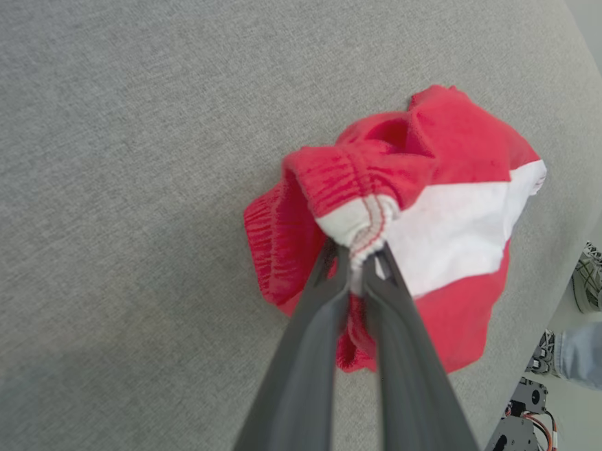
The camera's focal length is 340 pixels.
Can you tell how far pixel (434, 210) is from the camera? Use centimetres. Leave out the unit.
11.5
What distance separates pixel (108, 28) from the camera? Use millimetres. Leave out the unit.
180
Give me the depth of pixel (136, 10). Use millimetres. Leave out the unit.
186
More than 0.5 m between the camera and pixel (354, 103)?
nope
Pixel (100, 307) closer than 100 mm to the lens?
nope
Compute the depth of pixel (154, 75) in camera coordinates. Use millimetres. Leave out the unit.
182
